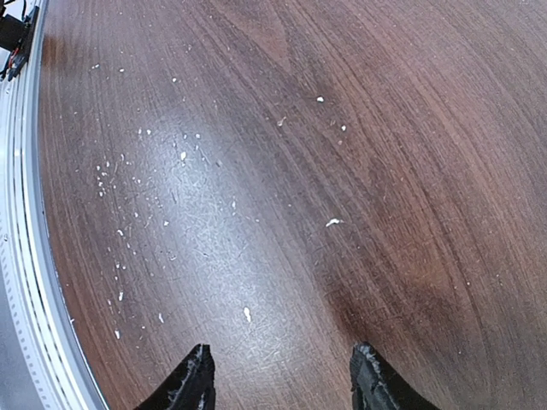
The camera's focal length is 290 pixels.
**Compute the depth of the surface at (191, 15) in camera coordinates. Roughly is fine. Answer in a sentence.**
I'd estimate 19cm.

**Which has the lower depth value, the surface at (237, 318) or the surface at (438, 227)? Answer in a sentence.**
The surface at (438, 227) is the nearer one.

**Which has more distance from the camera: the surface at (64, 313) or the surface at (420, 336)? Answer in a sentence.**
The surface at (64, 313) lies farther out.

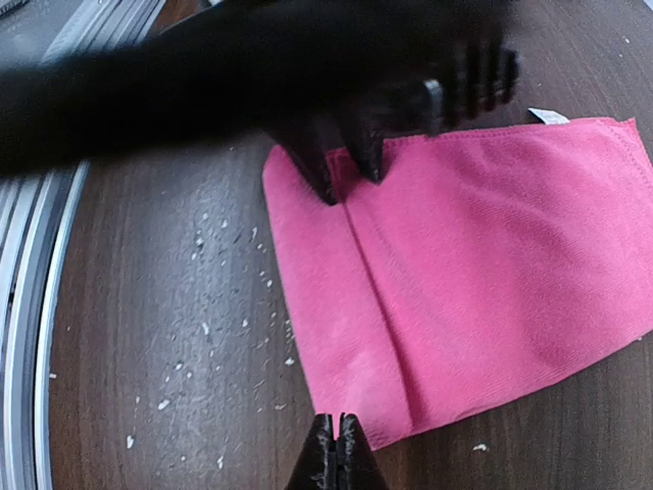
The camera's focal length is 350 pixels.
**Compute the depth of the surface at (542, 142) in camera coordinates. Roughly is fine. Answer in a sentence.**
I'd estimate 18cm.

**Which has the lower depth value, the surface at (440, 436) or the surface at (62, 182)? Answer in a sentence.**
The surface at (440, 436) is the nearer one.

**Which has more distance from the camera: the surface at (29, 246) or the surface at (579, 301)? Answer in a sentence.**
The surface at (29, 246) lies farther out.

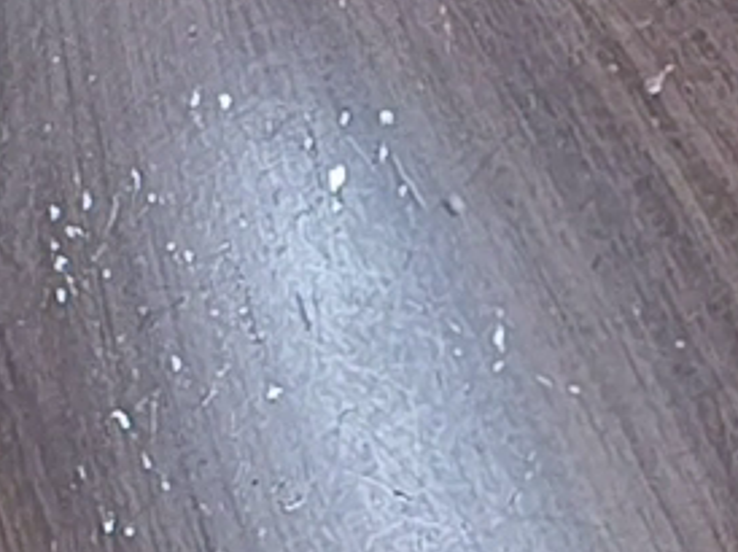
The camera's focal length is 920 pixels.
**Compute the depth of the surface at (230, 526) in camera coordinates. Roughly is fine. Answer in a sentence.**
I'd estimate 18cm.

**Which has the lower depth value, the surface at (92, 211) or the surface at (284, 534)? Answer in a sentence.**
The surface at (284, 534) is the nearer one.

